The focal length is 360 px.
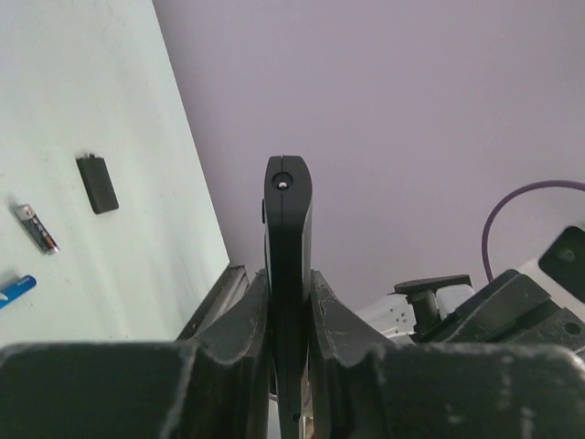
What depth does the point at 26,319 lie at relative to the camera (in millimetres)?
251

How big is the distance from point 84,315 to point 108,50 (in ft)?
1.093

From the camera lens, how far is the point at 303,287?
0.103 metres

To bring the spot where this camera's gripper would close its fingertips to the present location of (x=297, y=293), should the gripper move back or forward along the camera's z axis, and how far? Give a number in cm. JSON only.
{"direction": "back", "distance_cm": 4.6}

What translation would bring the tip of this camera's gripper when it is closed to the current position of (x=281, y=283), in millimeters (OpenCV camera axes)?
(-2, -1, -48)

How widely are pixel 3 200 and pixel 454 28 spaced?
74.7 cm

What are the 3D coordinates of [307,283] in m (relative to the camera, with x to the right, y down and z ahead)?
(0.004, 0.019, 0.110)

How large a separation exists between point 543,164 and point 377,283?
42.2 cm

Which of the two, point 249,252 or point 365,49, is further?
point 249,252

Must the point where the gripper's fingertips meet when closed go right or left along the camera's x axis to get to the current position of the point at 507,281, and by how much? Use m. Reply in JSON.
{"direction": "right", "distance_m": 0.141}

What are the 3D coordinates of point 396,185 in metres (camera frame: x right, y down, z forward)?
(0.211, -0.078, 0.750)

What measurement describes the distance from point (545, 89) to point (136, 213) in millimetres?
765

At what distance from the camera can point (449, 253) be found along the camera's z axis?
2.566 ft

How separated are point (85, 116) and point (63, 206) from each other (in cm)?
11.4

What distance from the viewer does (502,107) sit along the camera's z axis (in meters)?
0.699

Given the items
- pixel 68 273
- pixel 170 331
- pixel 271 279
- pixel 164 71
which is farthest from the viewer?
pixel 164 71

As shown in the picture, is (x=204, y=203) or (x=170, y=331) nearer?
(x=170, y=331)

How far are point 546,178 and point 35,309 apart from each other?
0.864 metres

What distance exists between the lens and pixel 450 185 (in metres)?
0.744

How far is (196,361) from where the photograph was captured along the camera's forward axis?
0.038 meters

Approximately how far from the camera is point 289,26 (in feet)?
2.260

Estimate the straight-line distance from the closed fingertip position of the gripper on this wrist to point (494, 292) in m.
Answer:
0.153

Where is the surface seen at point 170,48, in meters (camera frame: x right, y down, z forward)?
(-0.250, -0.346, 0.707)

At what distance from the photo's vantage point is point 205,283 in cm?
58.6

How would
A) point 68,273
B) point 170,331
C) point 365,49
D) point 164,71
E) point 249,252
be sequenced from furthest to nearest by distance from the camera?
point 249,252 → point 365,49 → point 164,71 → point 170,331 → point 68,273

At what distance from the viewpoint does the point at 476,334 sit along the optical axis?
8.13 inches

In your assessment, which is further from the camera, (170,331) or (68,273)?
(170,331)
